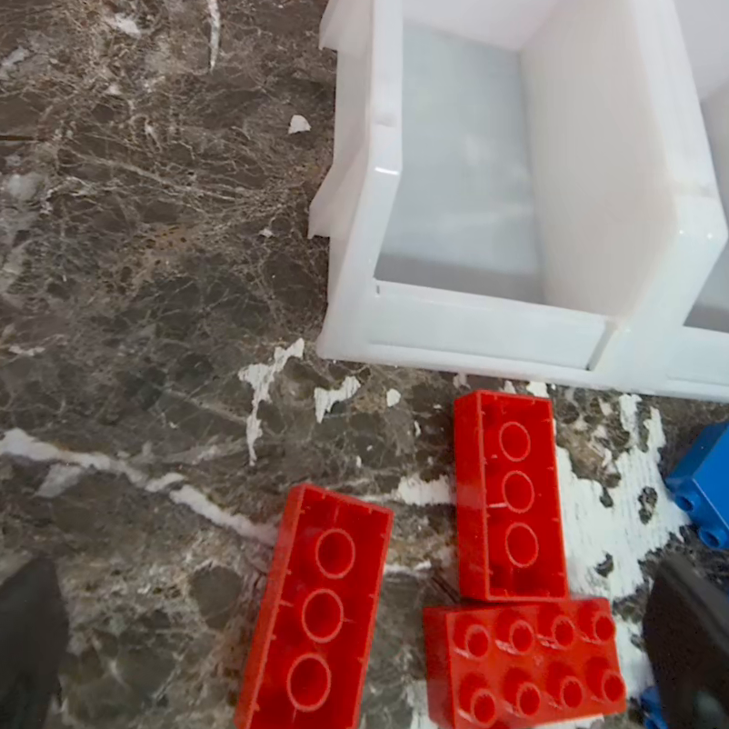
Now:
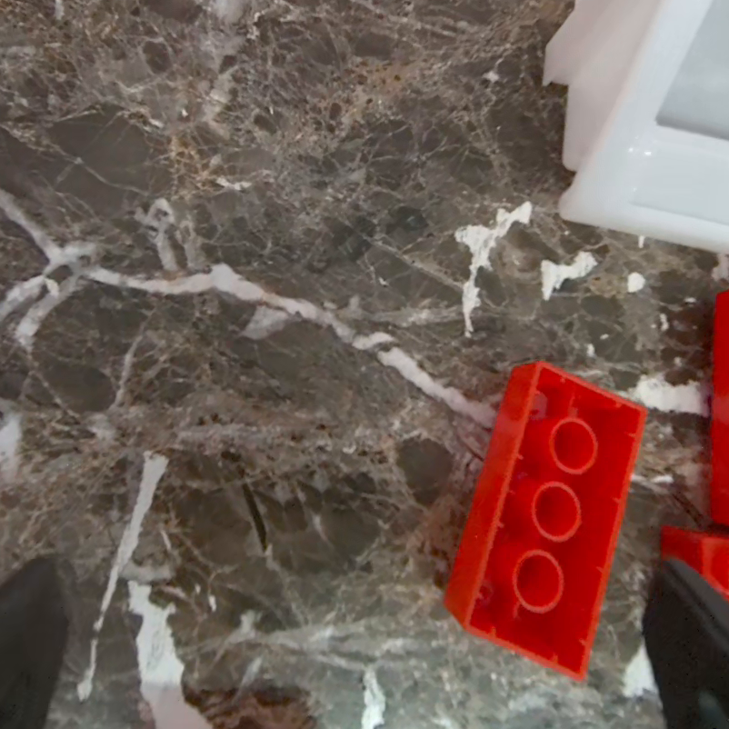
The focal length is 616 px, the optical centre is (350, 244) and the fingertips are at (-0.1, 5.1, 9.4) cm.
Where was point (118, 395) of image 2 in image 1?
out of view
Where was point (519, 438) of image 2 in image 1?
[288, 555]
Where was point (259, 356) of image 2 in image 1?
[53, 513]
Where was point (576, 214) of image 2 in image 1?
[327, 353]
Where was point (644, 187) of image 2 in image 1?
[374, 329]
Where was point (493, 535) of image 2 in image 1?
[267, 649]
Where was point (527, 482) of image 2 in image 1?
[300, 592]
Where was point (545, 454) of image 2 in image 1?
[312, 565]
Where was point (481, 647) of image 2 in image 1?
out of view
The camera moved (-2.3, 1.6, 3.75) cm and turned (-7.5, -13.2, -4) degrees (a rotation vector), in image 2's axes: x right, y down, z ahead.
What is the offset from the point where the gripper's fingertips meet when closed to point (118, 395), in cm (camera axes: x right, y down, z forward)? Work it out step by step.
In image 1: out of view, so can't triangulate
Estimated depth: about 17.0 cm
Right of the camera: about -6.4 cm
Down from the camera: about 3.9 cm
Offset = (right, down, depth) - fingertips = (-6.4, 3.9, 17.0) - (-0.1, 5.1, 9.4) = (-6.3, -1.2, 7.6) cm
Between the fingers? no
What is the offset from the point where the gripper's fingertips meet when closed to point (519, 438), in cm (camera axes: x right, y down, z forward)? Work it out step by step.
In image 1: (288, 555)
Lens distortion: small
Without the rotation = (288, 555) rotated by (7.5, 13.2, 4) degrees = (412, 459)
Disparity in x = 412 - 519 = -107 px
Pixels from centre = 412 - 350 = 62 px
Depth = (focal length * move right - pixels from centre * move ahead) / disparity = (616 * (-2.3) - 62 * 3.75) / (-107) = (-1416.8 - 232.5) / (-107) = -1649.3 / (-107) = 15.4 cm
Right of the camera: about 4.2 cm
Down from the camera: about 4.5 cm
Offset = (right, down, depth) - fingertips = (4.2, 4.5, 15.4) - (-0.1, 5.1, 9.4) = (4.3, -0.6, 6.0) cm
Between the fingers? no
